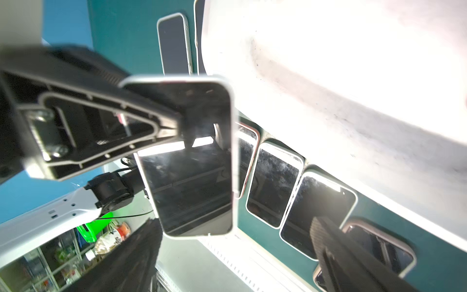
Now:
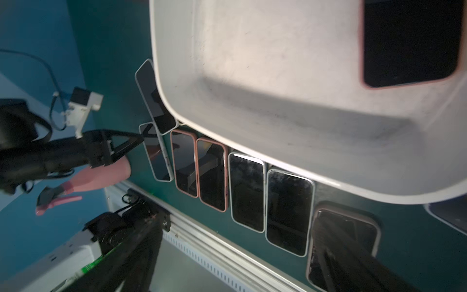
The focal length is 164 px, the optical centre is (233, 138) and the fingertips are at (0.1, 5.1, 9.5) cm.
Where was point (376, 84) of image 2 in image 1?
out of view
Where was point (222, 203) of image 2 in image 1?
[238, 190]
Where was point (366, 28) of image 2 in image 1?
out of view
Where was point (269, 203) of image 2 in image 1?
[295, 204]
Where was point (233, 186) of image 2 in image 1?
[256, 177]
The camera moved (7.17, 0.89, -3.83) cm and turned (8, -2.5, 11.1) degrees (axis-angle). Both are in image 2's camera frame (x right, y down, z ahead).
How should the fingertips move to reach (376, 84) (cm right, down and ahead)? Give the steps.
Match in image 1: out of view, so can't triangulate
Estimated depth ≈ 18.0 cm
Right of the camera ≈ 15.8 cm
Down from the camera ≈ -5.6 cm
From the fingertips = (right, down, depth) - fingertips = (15.8, -5.6, 18.0) - (0.1, 5.1, 9.5) = (15.7, -10.7, 8.5) cm
Would the fingertips close on that exact spot? no
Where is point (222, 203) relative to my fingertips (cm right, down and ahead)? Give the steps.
Match in image 1: (238, 190)
Lens distortion: small
Without the rotation = (238, 190) rotated by (-8, 2.5, -11.1) degrees = (258, 214)
Disparity in x = 258 - 222 = 36 px
Pixels from centre = 258 - 233 = 25 px
Depth = (focal length × move right - pixels from centre × move ahead) / disparity = (164 × 7.17 - 25 × (-3.83)) / 36 = (1175.88 - (-95.75)) / 36 = 1271.63 / 36 = 35.3 cm
Right of the camera ≈ -2.4 cm
Down from the camera ≈ 12.9 cm
From the fingertips = (right, down, depth) - fingertips = (-2.4, 12.9, 35.3) - (0.1, 5.1, 9.5) = (-2.5, 7.8, 25.8) cm
Would the fingertips close on that exact spot? no
